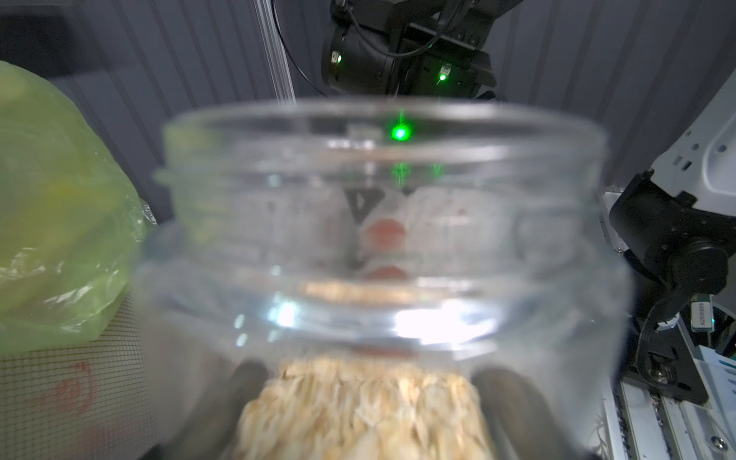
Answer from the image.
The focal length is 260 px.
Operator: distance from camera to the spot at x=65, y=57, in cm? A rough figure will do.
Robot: Approx. 39 centimeters.
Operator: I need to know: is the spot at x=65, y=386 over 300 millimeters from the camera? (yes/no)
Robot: No.
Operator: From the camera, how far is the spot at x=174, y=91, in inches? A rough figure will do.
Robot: Approx. 20 inches.
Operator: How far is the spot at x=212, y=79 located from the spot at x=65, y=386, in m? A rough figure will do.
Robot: Approx. 0.60 meters.
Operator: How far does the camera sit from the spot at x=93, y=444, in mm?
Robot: Approx. 187 millimeters.
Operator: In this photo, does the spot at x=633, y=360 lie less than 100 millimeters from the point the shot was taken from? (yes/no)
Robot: No.
